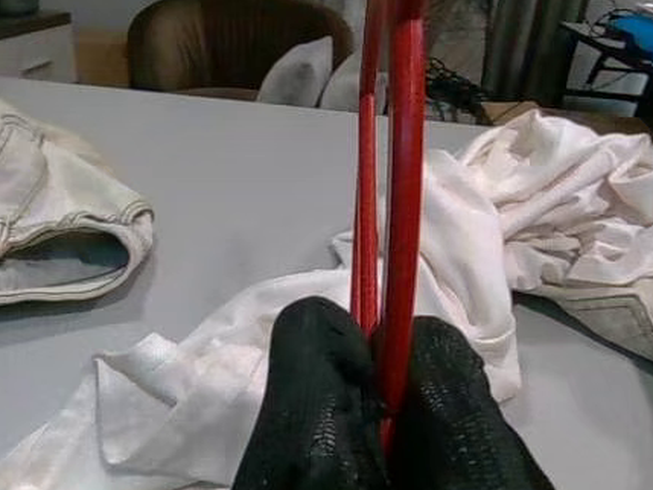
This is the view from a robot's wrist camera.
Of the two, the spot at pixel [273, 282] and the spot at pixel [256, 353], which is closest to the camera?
the spot at pixel [256, 353]
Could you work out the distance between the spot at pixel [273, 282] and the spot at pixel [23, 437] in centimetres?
14cm
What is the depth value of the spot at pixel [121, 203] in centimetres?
41cm
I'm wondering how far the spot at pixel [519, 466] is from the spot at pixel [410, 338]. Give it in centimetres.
2cm
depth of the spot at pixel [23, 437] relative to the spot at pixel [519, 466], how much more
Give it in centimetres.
19cm
